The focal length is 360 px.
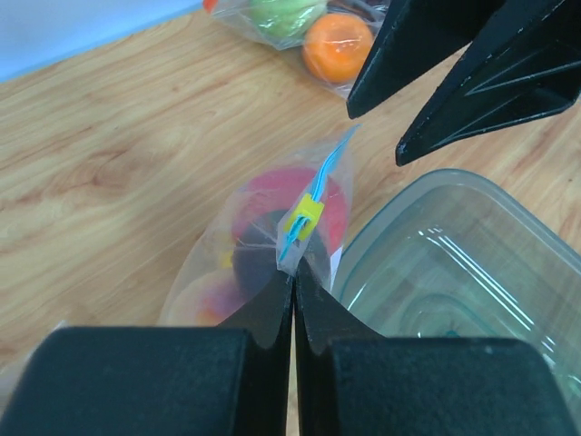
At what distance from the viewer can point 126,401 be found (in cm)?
2.9

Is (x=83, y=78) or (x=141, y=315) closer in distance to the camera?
(x=141, y=315)

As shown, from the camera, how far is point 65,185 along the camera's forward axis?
1.091 feet

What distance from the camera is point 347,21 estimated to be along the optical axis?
0.418 meters

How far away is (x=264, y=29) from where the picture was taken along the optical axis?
407 millimetres

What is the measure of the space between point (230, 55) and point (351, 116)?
33.3cm

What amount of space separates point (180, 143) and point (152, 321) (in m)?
0.185

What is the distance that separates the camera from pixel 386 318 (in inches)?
13.73

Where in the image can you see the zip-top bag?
(218, 254)

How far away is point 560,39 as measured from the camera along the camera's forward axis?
0.440ft

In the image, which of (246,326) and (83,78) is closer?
(246,326)

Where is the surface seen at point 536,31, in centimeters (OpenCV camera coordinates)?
(8.3, -6.5, 12.1)

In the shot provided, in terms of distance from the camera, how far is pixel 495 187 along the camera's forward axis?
348mm

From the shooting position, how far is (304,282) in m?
0.115

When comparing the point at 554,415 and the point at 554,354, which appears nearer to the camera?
the point at 554,415

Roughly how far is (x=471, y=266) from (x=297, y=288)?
0.347 metres

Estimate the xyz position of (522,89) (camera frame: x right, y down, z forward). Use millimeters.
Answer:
(95, -55, 147)

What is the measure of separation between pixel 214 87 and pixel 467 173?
29.9 centimetres
